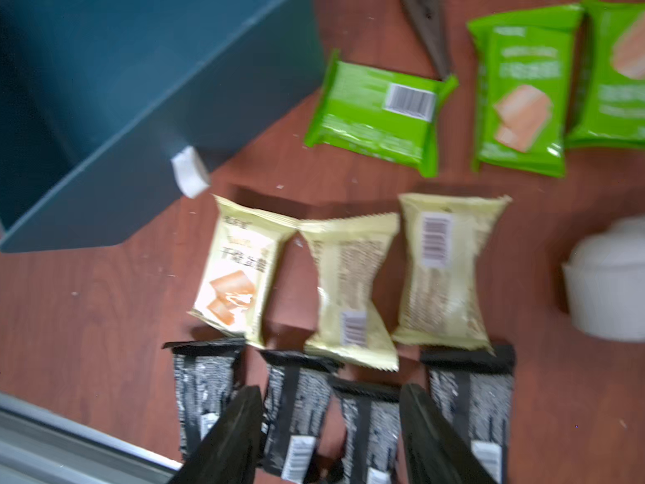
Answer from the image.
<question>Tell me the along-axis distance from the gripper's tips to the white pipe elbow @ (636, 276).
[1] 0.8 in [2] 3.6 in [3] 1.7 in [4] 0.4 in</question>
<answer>[3]</answer>
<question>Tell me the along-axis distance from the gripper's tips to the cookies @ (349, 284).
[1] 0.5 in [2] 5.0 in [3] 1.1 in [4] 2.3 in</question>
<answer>[4]</answer>
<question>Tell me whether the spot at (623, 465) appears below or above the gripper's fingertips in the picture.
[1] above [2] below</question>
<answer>[2]</answer>
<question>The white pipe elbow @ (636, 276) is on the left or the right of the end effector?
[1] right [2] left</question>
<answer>[1]</answer>
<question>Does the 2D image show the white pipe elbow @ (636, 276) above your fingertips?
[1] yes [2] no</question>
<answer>[1]</answer>
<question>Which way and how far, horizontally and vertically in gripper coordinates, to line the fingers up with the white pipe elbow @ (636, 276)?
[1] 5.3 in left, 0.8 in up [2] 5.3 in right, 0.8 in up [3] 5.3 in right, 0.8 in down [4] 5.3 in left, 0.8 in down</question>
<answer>[2]</answer>
